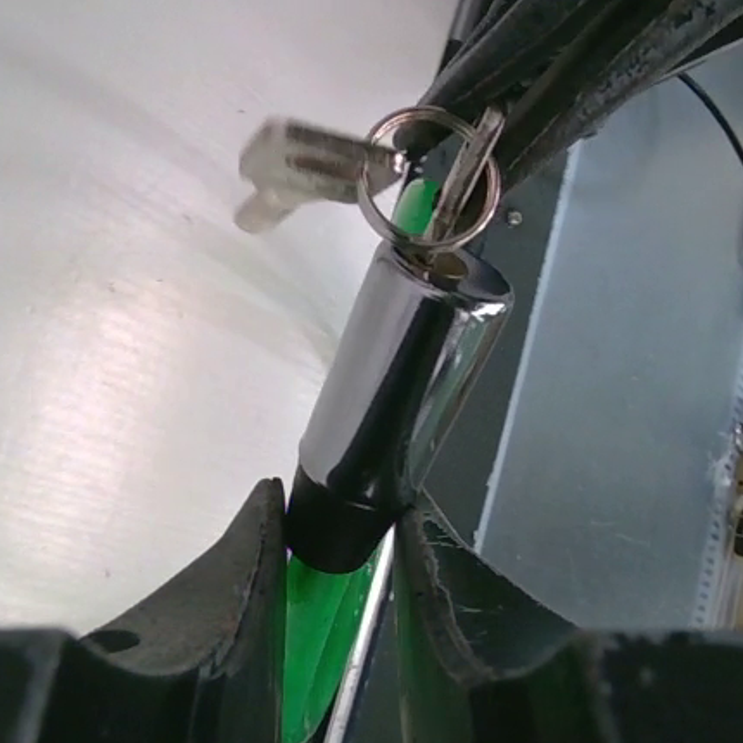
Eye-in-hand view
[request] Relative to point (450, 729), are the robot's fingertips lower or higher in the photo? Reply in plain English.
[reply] In the photo, the robot's fingertips appear higher than point (450, 729).
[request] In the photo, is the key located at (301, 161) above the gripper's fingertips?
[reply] Yes.
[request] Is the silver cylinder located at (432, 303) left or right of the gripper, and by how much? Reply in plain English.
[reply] The side offset from the fingertips to the silver cylinder works out to 0.012 m right.
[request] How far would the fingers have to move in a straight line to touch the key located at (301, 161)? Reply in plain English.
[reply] From the fingertips, the distance to the key located at (301, 161) comes to 0.076 m.
